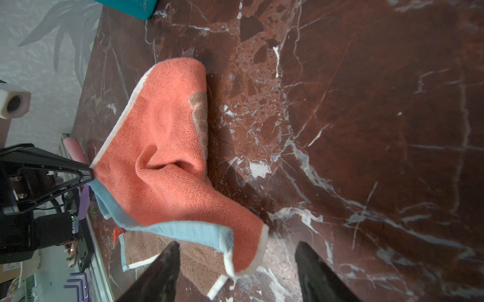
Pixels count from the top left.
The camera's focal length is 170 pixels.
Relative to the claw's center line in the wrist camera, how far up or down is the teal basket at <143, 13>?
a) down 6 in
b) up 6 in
b) up 6 in

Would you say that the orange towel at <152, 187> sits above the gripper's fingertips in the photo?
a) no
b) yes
b) yes

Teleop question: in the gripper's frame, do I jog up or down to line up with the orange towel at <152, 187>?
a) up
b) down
b) down

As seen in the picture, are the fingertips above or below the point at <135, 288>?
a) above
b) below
a) above

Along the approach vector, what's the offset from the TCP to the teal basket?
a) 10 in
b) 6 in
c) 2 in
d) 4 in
a) 10 in

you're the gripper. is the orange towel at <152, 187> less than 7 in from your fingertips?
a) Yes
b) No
a) Yes

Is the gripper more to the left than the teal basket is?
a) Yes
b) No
b) No

